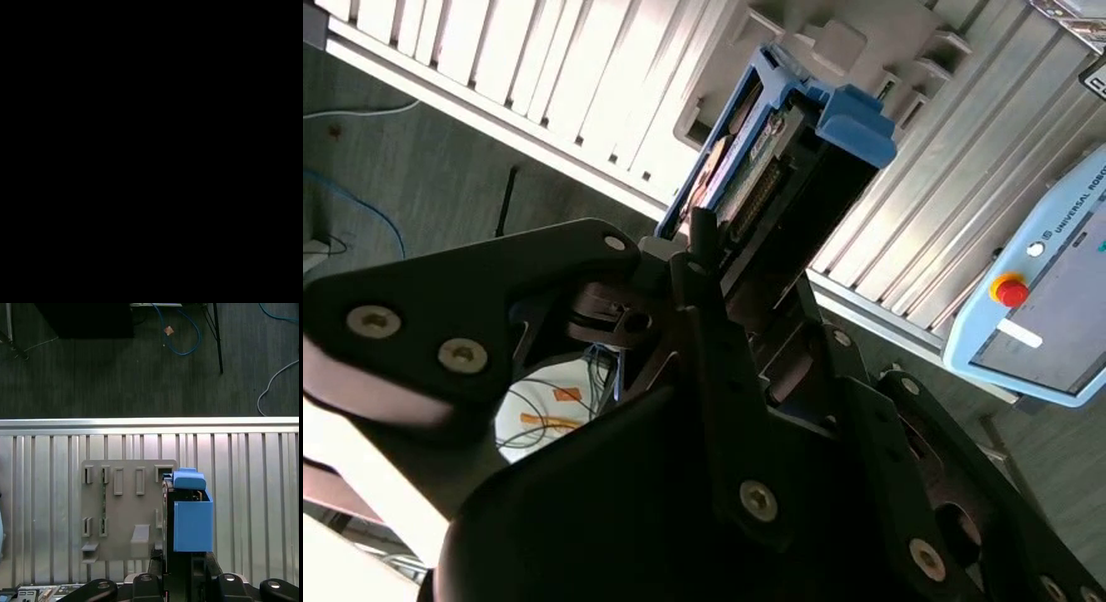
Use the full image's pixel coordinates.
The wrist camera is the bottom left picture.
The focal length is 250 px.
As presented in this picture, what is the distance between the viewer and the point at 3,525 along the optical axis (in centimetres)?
54.8

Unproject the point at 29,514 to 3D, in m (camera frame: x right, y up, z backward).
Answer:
(-0.258, -0.134, -0.548)

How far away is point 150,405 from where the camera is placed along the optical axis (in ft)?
4.558

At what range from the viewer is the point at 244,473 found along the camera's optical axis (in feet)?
1.778

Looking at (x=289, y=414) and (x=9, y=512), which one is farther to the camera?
(x=289, y=414)

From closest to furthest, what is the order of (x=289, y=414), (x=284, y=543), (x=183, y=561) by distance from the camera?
(x=183, y=561), (x=284, y=543), (x=289, y=414)

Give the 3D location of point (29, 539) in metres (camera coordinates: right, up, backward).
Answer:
(-0.257, -0.187, -0.545)

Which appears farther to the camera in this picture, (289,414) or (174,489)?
(289,414)

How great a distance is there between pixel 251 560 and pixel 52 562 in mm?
440

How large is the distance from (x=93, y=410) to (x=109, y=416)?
97mm

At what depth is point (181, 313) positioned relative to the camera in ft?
4.629

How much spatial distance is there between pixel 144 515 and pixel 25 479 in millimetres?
271

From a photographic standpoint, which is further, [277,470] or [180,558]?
[277,470]

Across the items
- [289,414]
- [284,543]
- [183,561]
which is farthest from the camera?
[289,414]

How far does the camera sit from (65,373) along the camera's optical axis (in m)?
1.418

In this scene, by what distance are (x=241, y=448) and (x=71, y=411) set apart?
3.587 ft

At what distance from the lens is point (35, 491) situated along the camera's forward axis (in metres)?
0.550

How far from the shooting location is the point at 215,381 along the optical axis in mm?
1386

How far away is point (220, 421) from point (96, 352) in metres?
1.100

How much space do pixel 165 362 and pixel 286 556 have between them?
3.835 ft

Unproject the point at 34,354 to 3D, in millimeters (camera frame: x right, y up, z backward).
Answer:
(-643, 551, -1430)

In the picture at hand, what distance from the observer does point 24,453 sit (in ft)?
1.824

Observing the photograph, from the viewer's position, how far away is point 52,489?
0.550 meters
